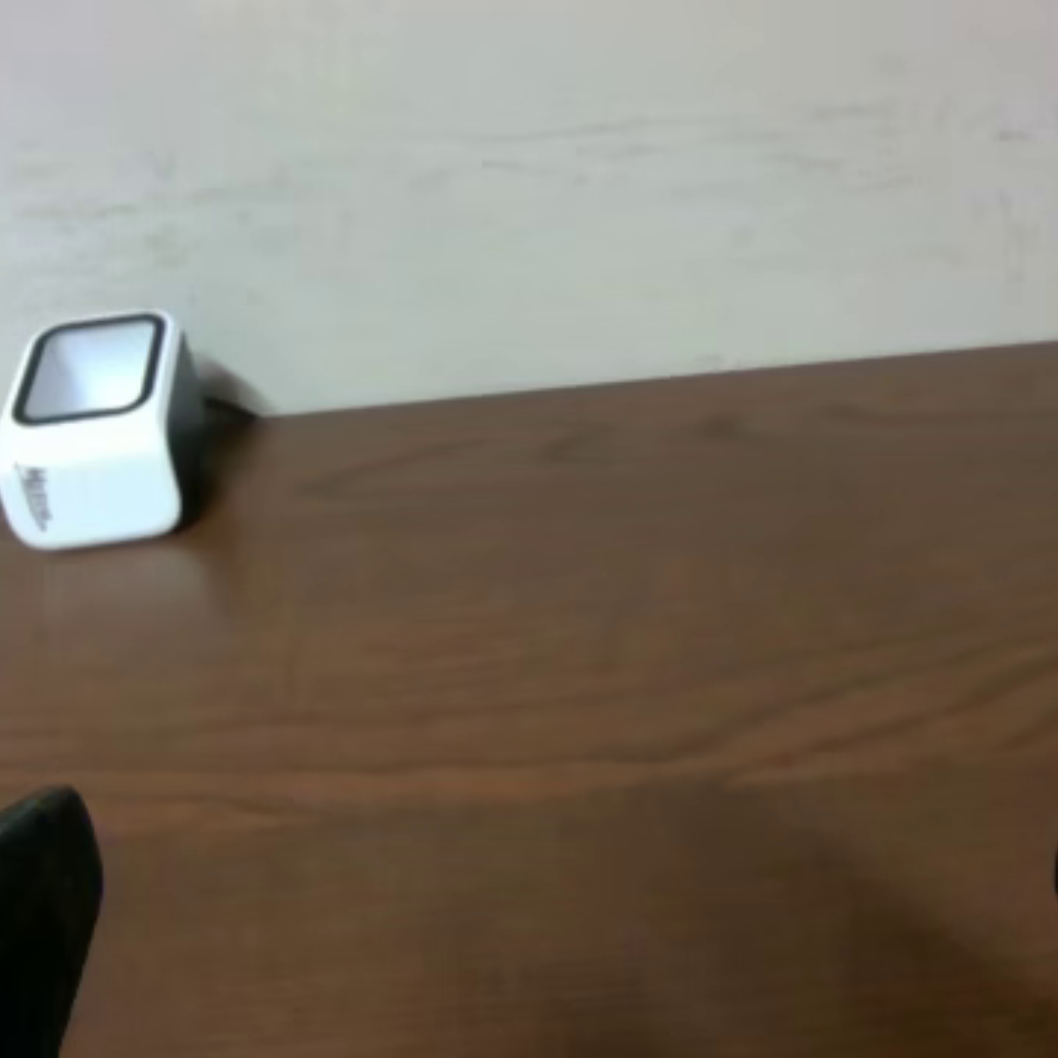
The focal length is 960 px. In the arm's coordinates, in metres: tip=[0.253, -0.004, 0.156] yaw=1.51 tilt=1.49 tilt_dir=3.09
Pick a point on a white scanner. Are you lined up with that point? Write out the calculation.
White scanner: at (95, 433)
Going straight down, the gripper lands: below the picture
Offset right in the picture ≈ -0.242 m
Offset up in the picture ≈ 0.355 m
Picture right, in the arm's axes = (cos(yaw), sin(yaw)) = (cos(1.51), sin(1.51)) = (0.061, 0.998)
Picture up, in the arm's axes = (-sin(yaw), cos(yaw)) = (-0.998, 0.061)
Move = offset right · picture right + offset up · picture up = -0.242 · (0.061, 0.998) + 0.355 · (-0.998, 0.061) = (-0.369, -0.220) m
Goal = tip + move = (0.253, -0.004) + (-0.369, -0.220) = (-0.116, -0.224) m
Distance to move = √((-0.369)² + (-0.220)²) = 0.430 m
Lined up (within 0.02 m)? 0.430 ≥ 0.02, so no
